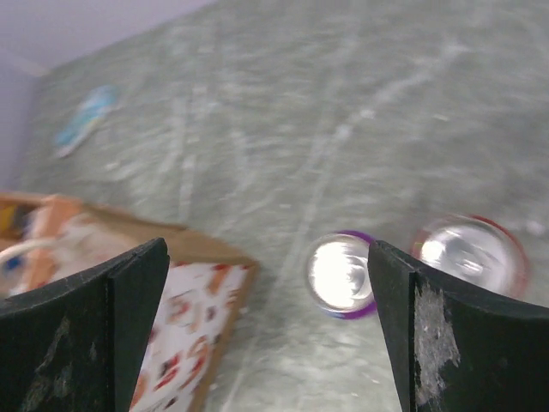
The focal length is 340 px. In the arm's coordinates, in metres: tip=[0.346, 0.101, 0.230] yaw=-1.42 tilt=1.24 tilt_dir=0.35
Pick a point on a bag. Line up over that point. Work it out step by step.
Bag: at (90, 239)
Spot straight below the gripper: (347, 266)
Error right in the image ~ -0.272 m
Error up in the image ~ 0.039 m
Image right, in the arm's axes = (cos(yaw), sin(yaw)) = (cos(-1.42), sin(-1.42)) = (0.150, -0.989)
Image up, in the arm's axes = (-sin(yaw), cos(yaw)) = (0.989, 0.150)
Move = error right * image right + error up * image up = -0.272 * (0.150, -0.989) + 0.039 * (0.989, 0.150) = (-0.002, 0.275) m
New position = tip + move = (0.346, 0.101) + (-0.002, 0.275) = (0.344, 0.376) m
Length of the move = sqrt((-0.002)**2 + 0.275**2) = 0.275 m
Lined up before moving (within 0.02 m)? 0.275 >= 0.02, so no
